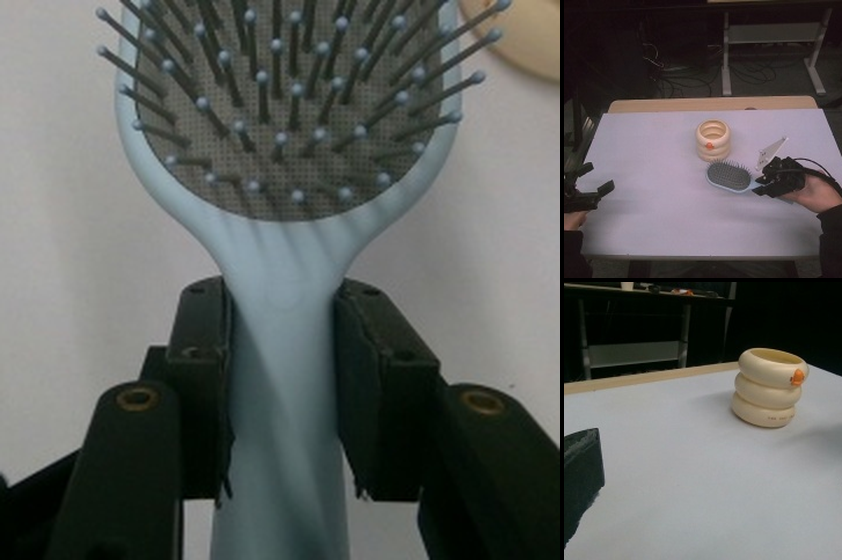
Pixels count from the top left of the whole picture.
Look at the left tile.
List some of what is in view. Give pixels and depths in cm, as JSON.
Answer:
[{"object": "light blue hairbrush", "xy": [280, 339], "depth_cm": 8.7}]

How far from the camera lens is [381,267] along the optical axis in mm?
196

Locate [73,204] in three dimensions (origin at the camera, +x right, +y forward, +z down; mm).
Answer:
(-79, 185, -29)

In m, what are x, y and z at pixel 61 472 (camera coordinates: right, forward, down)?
(-0.028, 0.062, 0.024)

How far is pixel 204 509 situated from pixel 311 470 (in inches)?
3.99

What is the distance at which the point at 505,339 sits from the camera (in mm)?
196

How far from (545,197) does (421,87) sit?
144mm

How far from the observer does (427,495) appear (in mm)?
71

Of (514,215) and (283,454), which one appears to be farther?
(514,215)

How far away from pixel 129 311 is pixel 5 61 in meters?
0.116

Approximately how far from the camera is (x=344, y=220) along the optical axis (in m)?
0.091

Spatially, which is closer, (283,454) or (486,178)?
(283,454)

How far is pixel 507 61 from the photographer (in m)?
0.224

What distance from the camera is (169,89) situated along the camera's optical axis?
3.37 inches

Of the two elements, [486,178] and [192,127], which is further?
[486,178]

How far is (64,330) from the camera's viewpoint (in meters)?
0.175

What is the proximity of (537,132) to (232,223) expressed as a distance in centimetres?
18.0

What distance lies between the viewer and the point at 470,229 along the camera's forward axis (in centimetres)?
20.4
